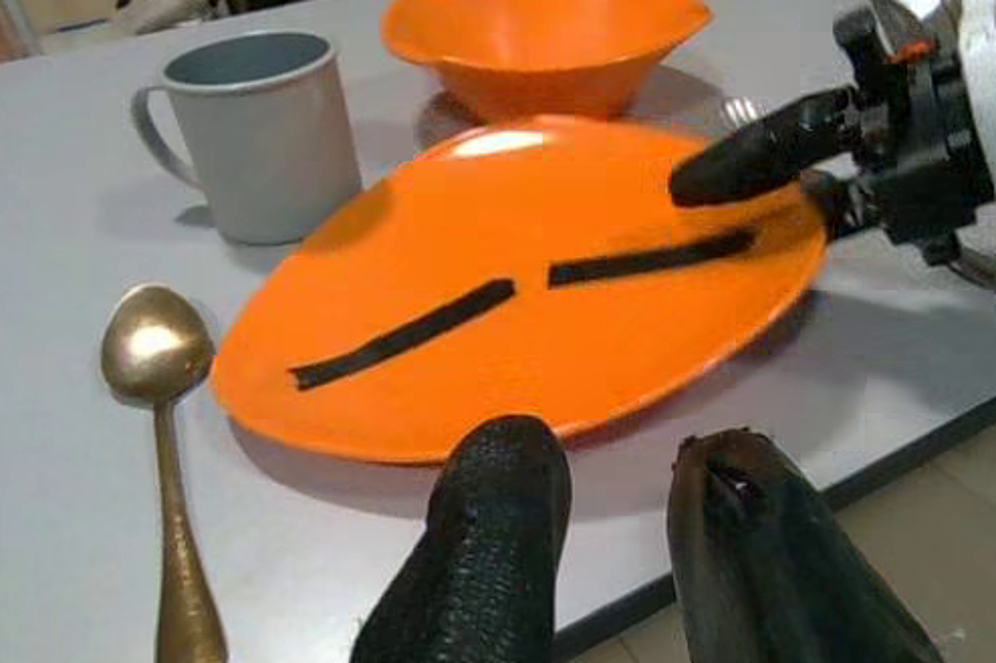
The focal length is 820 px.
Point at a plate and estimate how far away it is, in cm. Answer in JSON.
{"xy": [531, 240], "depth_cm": 37.1}
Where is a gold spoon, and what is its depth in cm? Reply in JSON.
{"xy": [160, 347], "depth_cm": 30.9}
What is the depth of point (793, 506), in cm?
7.1
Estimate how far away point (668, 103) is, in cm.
51.1
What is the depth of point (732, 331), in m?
0.27
